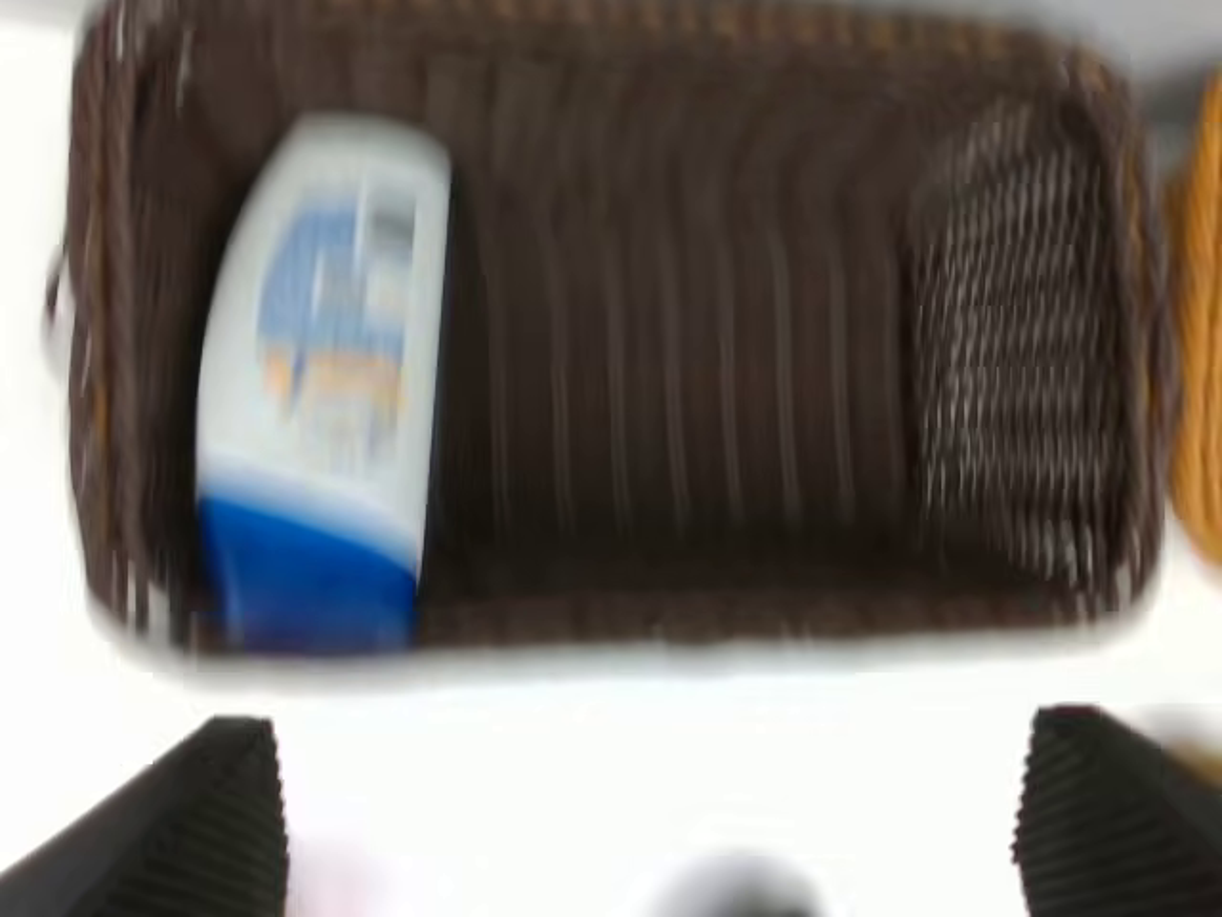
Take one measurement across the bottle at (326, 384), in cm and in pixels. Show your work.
Real size ~ 6.0 cm
Edge pixels: (202, 374), (434, 394)
Size in pixels = sqrt((434 - 202)**2 + (394 - 374)**2) = 233 px
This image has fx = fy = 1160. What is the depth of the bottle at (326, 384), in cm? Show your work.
Distance from the camera = focal length * real size / size in pixels = 1160 * 6.0 / 233 = 29.9 cm
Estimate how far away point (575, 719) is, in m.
0.406
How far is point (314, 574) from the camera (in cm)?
28.3
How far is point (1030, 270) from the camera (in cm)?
39.7
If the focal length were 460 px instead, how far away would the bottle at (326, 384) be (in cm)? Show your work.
Distance from the camera = focal length * real size / size in pixels = 460 * 6.0 / 233 = 11.8 cm
